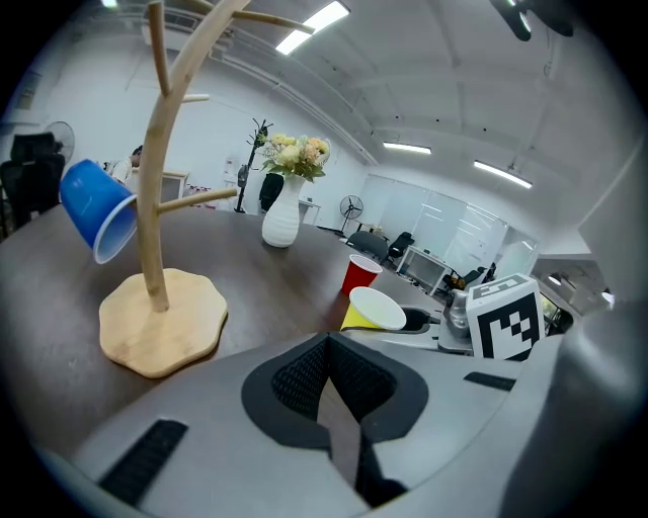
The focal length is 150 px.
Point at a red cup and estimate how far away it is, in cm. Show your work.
Location: (362, 270)
Endpoints: (346, 273), (373, 280)
Size in the image = sqrt((373 - 346)**2 + (280 - 273)**2) = 28 px
Actual size ~ 5.4 cm
Distance = focal length * actual size / size in the image = 150 * 5.4 / 28 = 28.9 cm
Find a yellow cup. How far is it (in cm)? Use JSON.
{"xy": [372, 310], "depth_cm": 16.3}
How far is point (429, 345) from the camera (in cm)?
10.4
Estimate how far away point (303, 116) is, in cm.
272.2
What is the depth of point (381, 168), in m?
4.448
